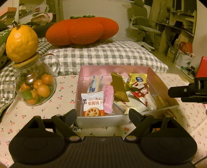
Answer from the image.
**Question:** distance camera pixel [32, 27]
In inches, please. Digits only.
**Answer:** 21.2

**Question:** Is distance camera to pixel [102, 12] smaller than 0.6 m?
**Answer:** no

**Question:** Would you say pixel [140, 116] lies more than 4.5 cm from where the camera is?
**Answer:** yes

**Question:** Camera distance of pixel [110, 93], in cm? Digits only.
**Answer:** 23.5

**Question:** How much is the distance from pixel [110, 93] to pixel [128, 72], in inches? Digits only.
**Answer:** 5.6

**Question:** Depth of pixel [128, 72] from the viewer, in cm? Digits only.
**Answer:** 33.6

